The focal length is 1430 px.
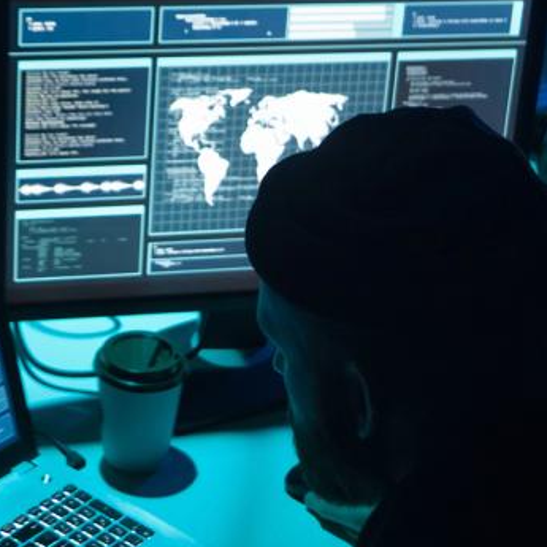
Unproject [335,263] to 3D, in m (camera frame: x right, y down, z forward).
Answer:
(0.04, -0.01, 0.95)

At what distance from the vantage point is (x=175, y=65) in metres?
1.43

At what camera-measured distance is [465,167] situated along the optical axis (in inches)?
37.6

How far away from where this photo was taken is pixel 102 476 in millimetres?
1443

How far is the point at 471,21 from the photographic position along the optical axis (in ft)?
4.99

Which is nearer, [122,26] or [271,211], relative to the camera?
[271,211]

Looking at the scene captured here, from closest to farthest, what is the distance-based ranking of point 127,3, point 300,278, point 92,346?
point 300,278
point 127,3
point 92,346

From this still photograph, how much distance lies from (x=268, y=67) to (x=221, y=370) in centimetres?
35

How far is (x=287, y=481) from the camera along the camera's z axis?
4.76 ft

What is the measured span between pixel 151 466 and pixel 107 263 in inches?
8.5

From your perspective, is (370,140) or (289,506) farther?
(289,506)

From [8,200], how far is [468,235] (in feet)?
2.04

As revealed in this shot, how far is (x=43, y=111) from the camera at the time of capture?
1406 millimetres

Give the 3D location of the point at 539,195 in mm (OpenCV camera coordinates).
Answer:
(182, -54, 1002)

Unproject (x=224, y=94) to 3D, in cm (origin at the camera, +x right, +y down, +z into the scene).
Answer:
(-5, -18, 146)

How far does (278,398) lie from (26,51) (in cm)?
48

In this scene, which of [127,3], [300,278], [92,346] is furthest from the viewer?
[92,346]

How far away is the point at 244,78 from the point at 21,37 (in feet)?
0.78

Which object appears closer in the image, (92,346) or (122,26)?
(122,26)

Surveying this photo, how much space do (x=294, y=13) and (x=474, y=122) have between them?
1.52 feet

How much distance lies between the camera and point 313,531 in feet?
4.56

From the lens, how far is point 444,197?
3.09 ft

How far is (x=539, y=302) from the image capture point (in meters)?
0.98
